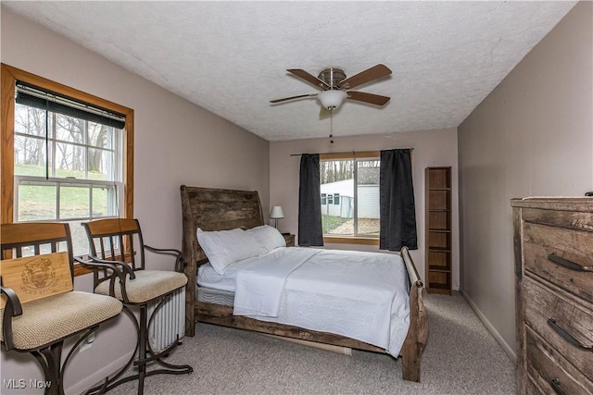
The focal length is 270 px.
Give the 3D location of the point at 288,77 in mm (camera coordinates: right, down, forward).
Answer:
(-73, -1118, 2506)

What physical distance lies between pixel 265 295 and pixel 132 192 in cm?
153

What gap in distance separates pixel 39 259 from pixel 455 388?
298 cm

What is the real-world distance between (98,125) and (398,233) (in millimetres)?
4112

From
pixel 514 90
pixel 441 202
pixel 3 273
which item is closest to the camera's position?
pixel 3 273

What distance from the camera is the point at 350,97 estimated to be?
7.80 ft

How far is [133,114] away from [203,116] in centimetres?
104

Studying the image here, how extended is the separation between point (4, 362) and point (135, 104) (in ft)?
6.77

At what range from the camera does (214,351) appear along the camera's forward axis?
2555mm

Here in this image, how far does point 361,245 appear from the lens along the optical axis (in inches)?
185

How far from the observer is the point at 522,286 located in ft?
4.63

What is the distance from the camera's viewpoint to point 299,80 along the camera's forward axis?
8.34 ft

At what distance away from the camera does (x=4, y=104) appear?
163 cm

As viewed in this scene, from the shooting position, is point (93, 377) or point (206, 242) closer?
point (93, 377)

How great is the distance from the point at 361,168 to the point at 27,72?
4231 millimetres

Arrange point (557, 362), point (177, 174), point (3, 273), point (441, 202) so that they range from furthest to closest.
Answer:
1. point (441, 202)
2. point (177, 174)
3. point (3, 273)
4. point (557, 362)

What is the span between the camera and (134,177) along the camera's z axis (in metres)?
2.48

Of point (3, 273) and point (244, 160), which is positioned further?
point (244, 160)

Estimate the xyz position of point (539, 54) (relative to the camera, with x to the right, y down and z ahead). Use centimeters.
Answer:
(177, -104, 196)

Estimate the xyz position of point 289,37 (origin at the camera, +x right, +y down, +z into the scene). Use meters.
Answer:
(-0.05, -1.12, 1.89)

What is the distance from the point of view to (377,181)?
4.71 m

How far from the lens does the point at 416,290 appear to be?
81.4 inches

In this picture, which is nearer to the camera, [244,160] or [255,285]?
[255,285]
